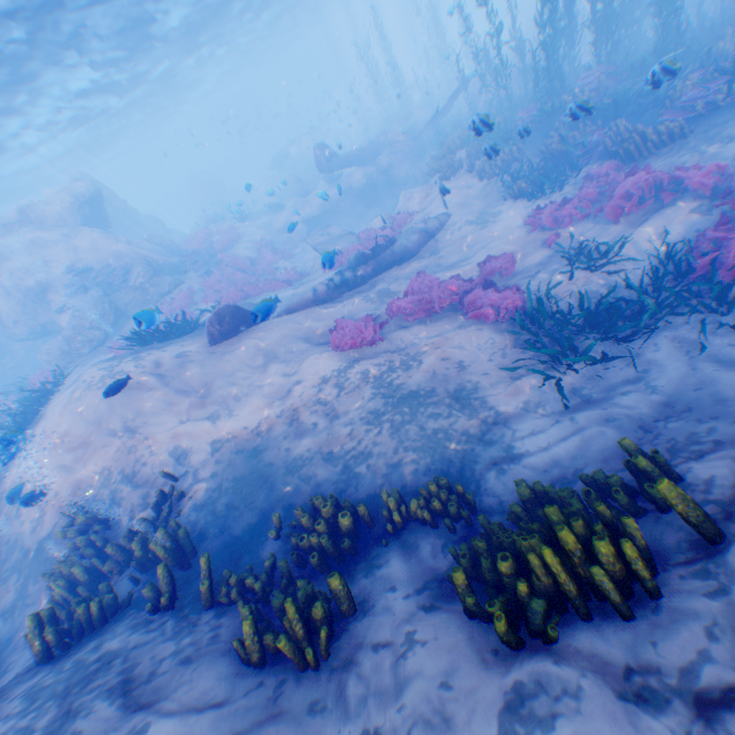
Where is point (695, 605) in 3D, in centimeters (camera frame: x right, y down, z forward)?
(242, 176, 271)

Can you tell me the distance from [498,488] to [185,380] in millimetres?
8038

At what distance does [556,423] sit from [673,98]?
37.6 ft

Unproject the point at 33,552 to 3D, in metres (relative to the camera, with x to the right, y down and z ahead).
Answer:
(-7.42, 4.12, 8.17)

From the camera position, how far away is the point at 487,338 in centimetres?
866

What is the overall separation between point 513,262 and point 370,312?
437 centimetres

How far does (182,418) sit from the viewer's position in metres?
9.02

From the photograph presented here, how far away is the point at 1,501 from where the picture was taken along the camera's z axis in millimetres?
10445

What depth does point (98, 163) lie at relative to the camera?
51.0 metres

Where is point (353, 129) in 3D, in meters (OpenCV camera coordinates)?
(-1.89, -31.39, 48.41)

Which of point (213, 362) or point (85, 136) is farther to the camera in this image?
point (85, 136)

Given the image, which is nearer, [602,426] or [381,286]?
[602,426]

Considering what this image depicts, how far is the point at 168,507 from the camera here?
23.7ft

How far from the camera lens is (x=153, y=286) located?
19.5 meters

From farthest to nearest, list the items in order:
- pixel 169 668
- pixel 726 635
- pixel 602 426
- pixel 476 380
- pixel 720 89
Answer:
1. pixel 720 89
2. pixel 476 380
3. pixel 602 426
4. pixel 169 668
5. pixel 726 635

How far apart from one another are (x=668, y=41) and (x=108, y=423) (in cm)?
2167

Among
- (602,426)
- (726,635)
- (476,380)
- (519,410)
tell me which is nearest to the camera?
(726,635)

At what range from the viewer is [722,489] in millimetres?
3512

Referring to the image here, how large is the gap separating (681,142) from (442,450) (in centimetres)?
1103

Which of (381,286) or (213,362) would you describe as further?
(381,286)

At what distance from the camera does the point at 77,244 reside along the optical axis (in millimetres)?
20984

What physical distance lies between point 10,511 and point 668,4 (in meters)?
25.3

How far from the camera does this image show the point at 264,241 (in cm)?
2458
